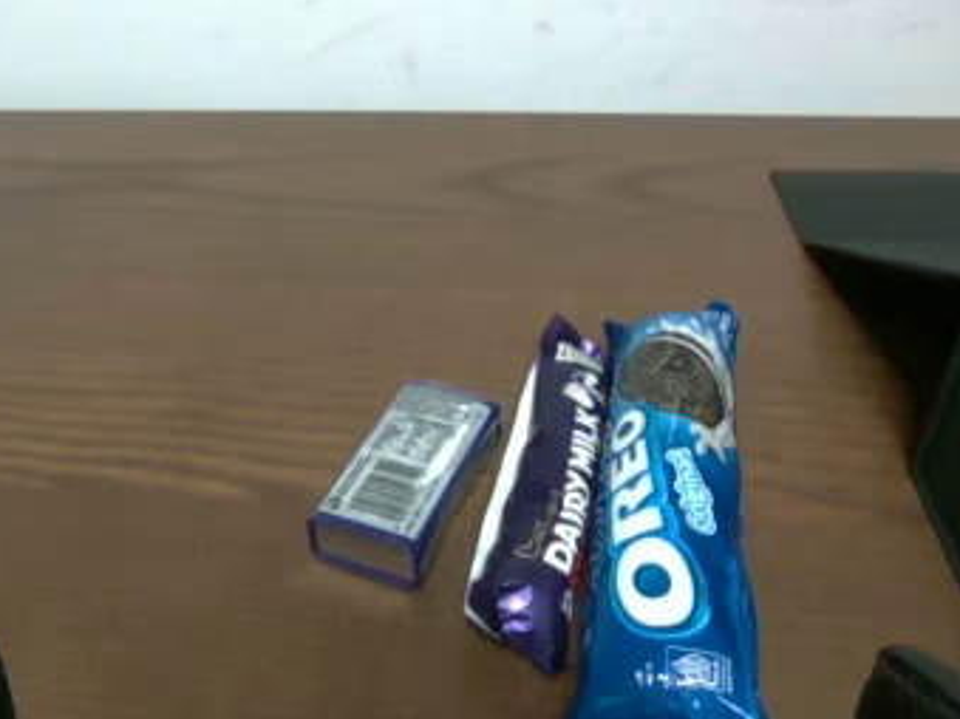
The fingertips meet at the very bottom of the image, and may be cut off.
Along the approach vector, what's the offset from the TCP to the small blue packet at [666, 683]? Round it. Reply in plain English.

Depth-wise, along the approach, the small blue packet at [666, 683] lies in front of the fingers by 10 cm.

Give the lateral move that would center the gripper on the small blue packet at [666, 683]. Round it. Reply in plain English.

Lining my fingers up with the small blue packet at [666, 683] takes a sideways move of 6 cm to the right.

